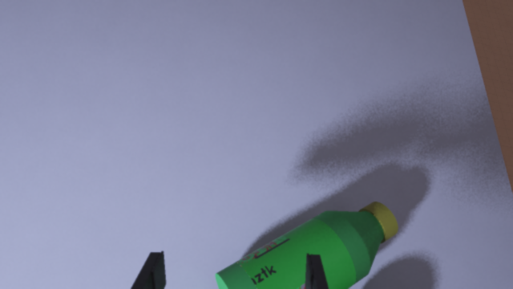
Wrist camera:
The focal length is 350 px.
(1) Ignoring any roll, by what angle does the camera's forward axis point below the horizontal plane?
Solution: approx. 59°
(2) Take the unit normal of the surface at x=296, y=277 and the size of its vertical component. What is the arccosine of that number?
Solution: approx. 5°
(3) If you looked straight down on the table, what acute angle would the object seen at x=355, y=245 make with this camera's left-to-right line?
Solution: approx. 30°
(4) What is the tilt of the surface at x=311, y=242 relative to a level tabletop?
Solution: approx. 25°
